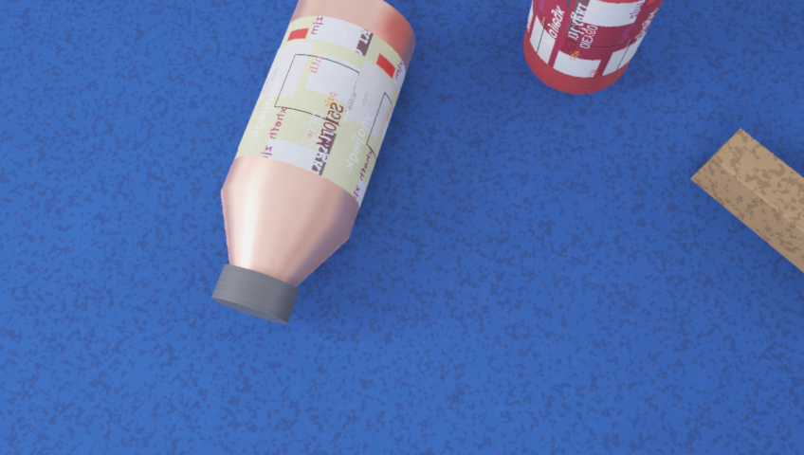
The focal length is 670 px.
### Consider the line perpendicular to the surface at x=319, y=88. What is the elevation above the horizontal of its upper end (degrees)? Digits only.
82

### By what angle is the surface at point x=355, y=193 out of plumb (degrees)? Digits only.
16

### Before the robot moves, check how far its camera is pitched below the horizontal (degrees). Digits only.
73

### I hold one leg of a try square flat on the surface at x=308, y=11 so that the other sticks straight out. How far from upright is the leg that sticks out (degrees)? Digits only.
32

